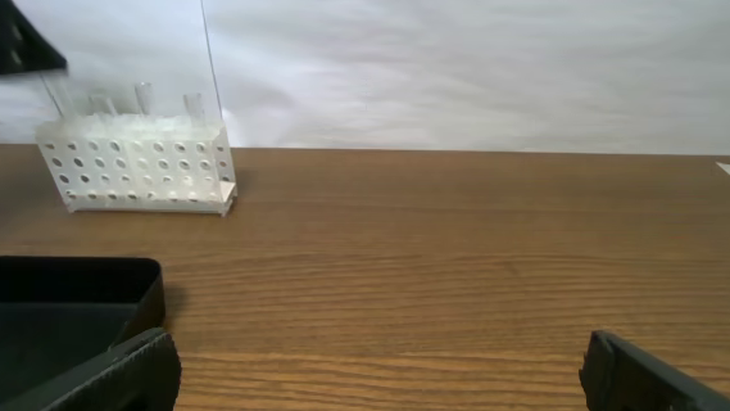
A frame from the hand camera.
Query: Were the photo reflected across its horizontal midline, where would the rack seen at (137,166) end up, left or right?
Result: Left
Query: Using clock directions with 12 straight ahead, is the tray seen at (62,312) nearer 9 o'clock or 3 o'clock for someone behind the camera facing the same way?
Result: 9 o'clock
